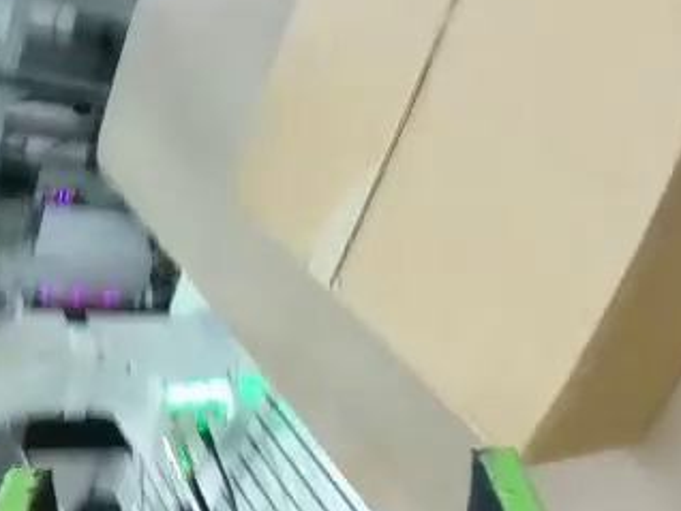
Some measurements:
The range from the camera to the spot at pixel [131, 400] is 786 mm.
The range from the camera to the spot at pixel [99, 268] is 2380 mm.
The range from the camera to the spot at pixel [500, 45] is 303 mm.
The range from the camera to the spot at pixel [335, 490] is 712 mm.
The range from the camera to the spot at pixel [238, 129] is 644 mm.
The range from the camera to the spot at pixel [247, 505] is 813 mm.
